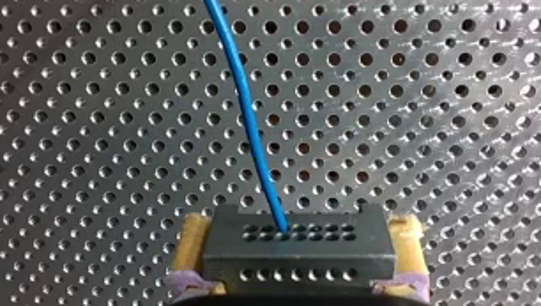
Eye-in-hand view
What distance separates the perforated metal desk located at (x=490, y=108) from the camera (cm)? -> 33.0
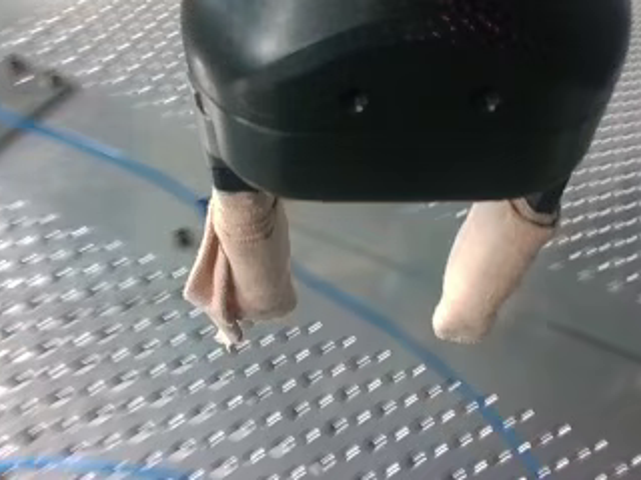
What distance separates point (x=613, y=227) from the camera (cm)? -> 43.7
